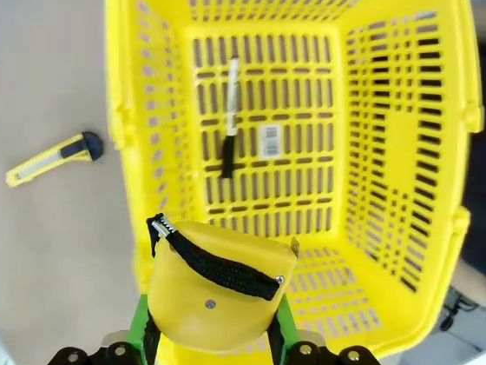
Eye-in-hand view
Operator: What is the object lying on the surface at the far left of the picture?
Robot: It is a utility knife with a yellow and black handle.
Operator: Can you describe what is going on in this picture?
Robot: A gripper with green fingers is holding a yellow tape measure with a black strap over a yellow plastic basket. Inside the basket are a slim white and black tool and a small barcode label. A yellow and black utility knife lies on the pale surface to the left of the basket.
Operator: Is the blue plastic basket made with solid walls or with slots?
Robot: The basket is actually yellow, not blue, and it has slots in its walls.
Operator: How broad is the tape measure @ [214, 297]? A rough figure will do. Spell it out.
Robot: five centimetres
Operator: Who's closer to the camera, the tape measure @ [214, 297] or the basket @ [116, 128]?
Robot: the tape measure
